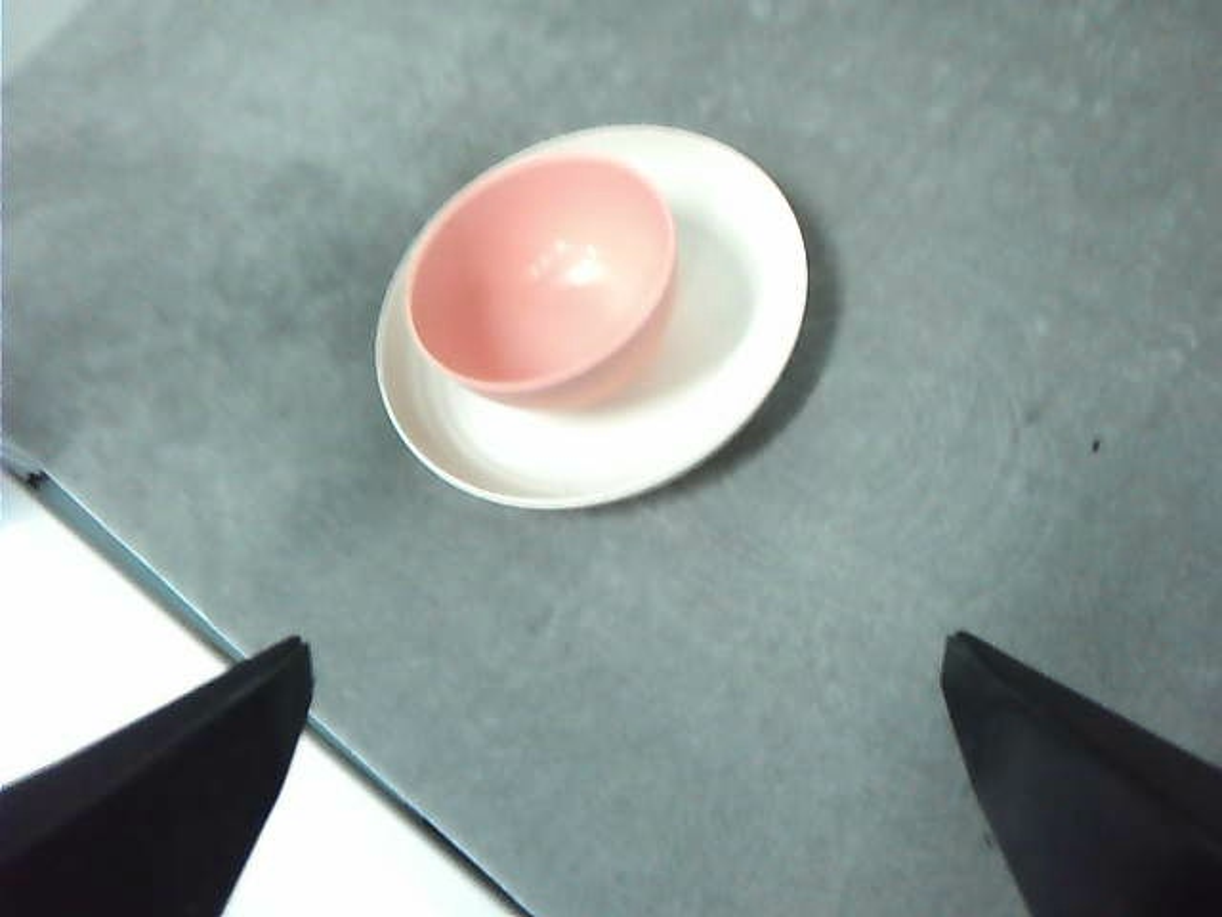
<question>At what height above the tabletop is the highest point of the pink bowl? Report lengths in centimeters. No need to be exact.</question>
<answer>Its top is 6 cm up.</answer>
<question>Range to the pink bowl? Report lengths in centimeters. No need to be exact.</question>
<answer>The camera is 41 cm from the pink bowl.</answer>
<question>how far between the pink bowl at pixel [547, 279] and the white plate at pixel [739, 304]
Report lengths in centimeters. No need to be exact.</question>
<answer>Just about 9 cm.</answer>
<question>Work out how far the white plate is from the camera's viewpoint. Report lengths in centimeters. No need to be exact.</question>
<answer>38 cm from the camera.</answer>
